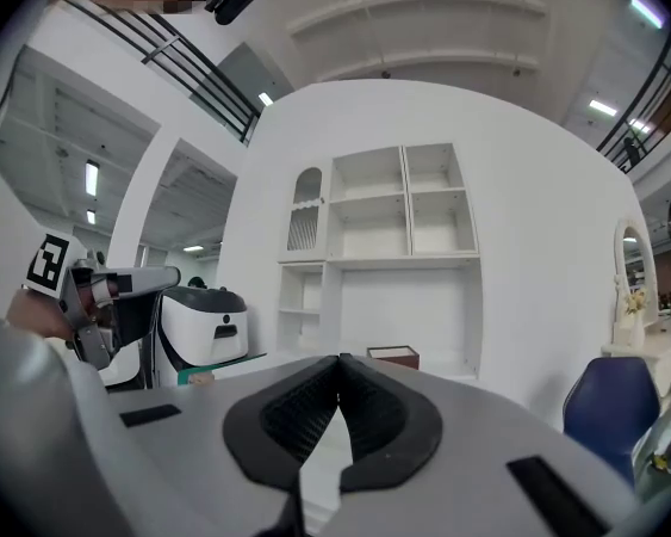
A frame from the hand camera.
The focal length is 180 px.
**Question:** Along the viewing direction, how far away is the spot at [381, 99]? I need it in m.
**Answer:** about 1.198 metres

**Question:** Am I right that the spot at [387, 327] is closer to the camera than the spot at [470, 290], or not?
**Answer:** no

**Question:** How far is the spot at [422, 133] from me, looking through this camera? I need it in m.
**Answer:** about 0.995 metres

**Question:** Say which is more distant from the camera: the spot at [352, 252] or the spot at [278, 216].
**Answer:** the spot at [278, 216]

**Question:** Quick sanity check: the spot at [308, 214] more than 0.5 metres out from the camera?
**Answer:** yes

